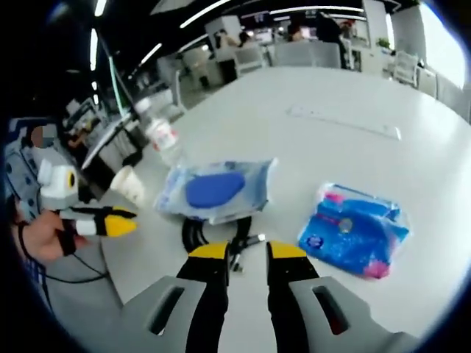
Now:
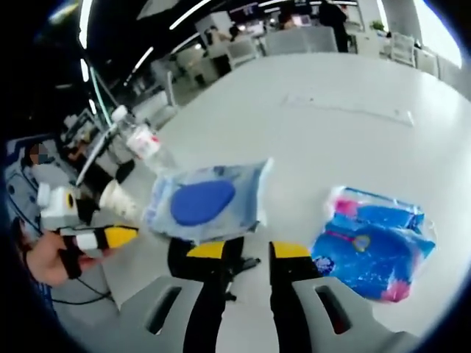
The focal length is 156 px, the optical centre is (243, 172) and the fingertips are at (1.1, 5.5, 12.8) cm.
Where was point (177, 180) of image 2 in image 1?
[191, 171]
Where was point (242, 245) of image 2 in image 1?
[249, 224]
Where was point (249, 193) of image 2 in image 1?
[258, 184]
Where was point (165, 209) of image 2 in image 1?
[179, 195]
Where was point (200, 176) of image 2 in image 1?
[213, 169]
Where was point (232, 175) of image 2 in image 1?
[241, 169]
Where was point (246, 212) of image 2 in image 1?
[256, 198]
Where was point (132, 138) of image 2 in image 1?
[151, 129]
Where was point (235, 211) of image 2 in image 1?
[245, 196]
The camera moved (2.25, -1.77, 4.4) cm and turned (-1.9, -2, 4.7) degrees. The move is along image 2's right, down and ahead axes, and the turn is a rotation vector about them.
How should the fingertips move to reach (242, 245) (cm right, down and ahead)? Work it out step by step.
In image 1: (249, 224)
Lens distortion: too large to triangulate
Depth by eye ≈ 15.0 cm
Right of the camera ≈ -0.1 cm
Down from the camera ≈ 7.7 cm
Offset = (right, down, depth) - fingertips = (-0.1, 7.7, 15.0) - (1.1, 5.5, 12.8) = (-1.2, 2.2, 2.2) cm
Between the fingers? no
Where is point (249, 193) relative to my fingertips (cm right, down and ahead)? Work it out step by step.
In image 1: (258, 184)
Lens distortion: too large to triangulate
Depth by eye ≈ 17.5 cm
Right of the camera = (x - centre x) × depth / focal length = (249 - 243) × 17.5 / 156 = 0.7 cm
Down from the camera = (y - centre y) × depth / focal length = (193 - 172) × 17.5 / 156 = 2.4 cm
Offset = (right, down, depth) - fingertips = (0.7, 2.4, 17.5) - (1.1, 5.5, 12.8) = (-0.4, -3.1, 4.7) cm
Between the fingers? no
